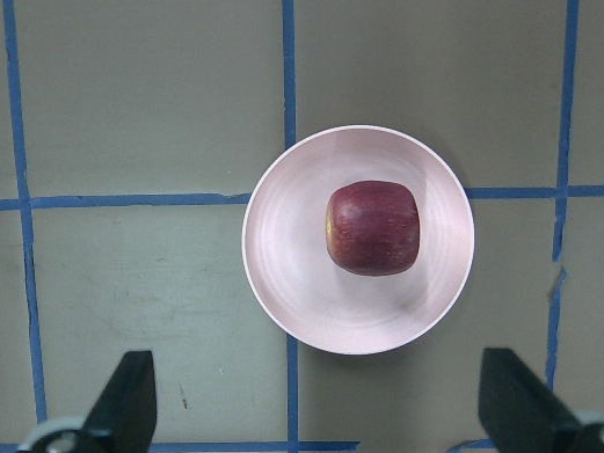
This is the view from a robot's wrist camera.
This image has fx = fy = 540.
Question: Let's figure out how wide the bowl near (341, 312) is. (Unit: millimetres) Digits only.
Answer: 197

